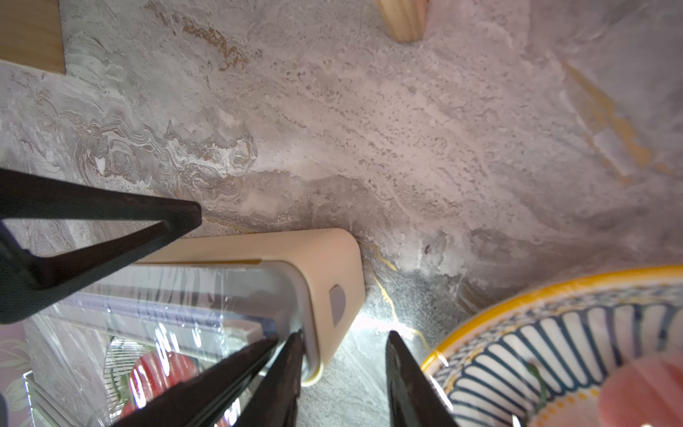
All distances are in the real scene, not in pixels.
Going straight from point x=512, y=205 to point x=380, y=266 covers 7.3 cm.
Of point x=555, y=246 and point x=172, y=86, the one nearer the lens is point x=555, y=246.
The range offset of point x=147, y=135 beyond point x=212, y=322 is 11.1 cm.
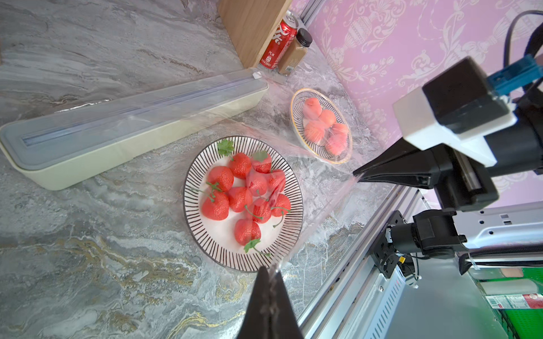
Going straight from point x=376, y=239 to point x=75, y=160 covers 56.7 cm.
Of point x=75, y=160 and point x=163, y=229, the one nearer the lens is point x=75, y=160.
